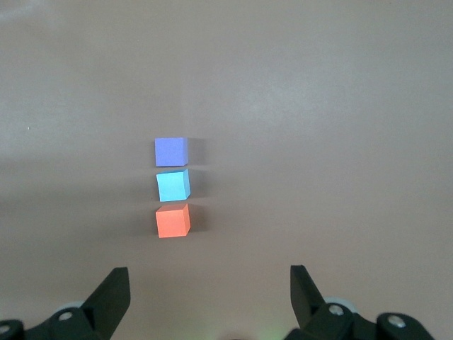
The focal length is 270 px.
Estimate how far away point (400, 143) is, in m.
0.628
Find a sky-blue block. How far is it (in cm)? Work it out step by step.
Location: (173, 184)
Edges: (158, 187), (189, 183)
Size in pixels = √((189 − 158)² + (187 − 183)²) = 31 px
Physical size ≈ 6.9 cm
Distance = focal length × physical size ÷ size in pixels = 270 × 6.9 ÷ 31 = 60.1 cm
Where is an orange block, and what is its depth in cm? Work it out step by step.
Location: (172, 217)
Edges: (157, 222), (189, 219)
Size in pixels = √((189 − 157)² + (222 − 219)²) = 32 px
Physical size ≈ 7.3 cm
Distance = focal length × physical size ÷ size in pixels = 270 × 7.3 ÷ 32 = 61.6 cm
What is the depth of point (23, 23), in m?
0.615
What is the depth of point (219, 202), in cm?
66.1
